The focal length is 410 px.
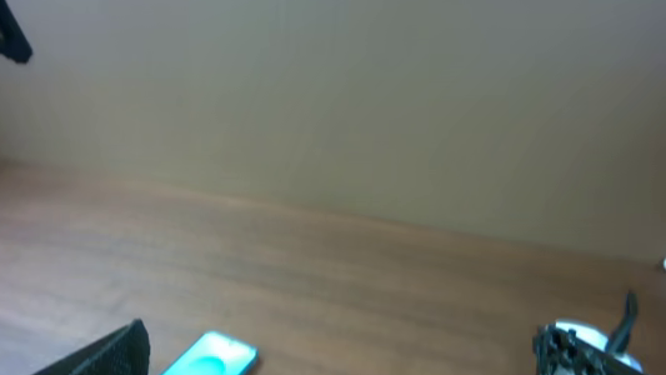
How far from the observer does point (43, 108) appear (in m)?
0.848

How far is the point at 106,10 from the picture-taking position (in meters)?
0.718

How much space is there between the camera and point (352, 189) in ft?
2.311

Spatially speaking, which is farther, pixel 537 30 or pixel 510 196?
pixel 510 196

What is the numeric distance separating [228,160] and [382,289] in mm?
394

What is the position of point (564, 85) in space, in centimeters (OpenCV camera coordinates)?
(31.8, -14.0, 54.8)

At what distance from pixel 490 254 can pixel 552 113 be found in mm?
224

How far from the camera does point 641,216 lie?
1.901 feet

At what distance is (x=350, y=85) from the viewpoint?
0.637 m

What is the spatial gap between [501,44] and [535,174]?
19.8cm

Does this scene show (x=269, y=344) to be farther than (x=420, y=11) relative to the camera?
No

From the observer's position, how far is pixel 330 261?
0.581 metres

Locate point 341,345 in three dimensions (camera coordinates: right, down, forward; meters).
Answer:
(0.010, 0.171, 0.434)

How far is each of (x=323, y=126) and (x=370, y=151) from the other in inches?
3.51

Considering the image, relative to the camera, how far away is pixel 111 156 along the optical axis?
0.841m

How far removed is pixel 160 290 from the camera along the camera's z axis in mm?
513

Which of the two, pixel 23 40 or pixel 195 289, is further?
pixel 195 289

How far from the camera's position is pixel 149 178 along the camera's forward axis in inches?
32.78

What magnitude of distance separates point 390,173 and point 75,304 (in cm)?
47.3

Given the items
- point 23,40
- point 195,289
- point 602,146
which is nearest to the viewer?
point 23,40

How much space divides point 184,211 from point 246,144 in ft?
0.528

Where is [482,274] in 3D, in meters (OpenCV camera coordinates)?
(0.213, 0.123, 0.564)

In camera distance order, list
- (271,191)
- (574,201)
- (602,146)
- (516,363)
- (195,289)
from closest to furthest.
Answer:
(516,363)
(195,289)
(602,146)
(574,201)
(271,191)
